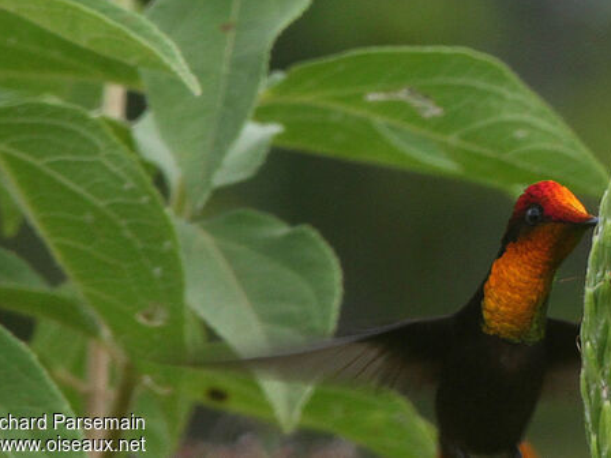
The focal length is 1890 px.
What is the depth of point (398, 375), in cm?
31.0
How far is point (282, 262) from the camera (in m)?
0.328
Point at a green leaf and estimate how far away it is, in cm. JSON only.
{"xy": [430, 116], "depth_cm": 32.7}
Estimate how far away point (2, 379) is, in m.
0.271
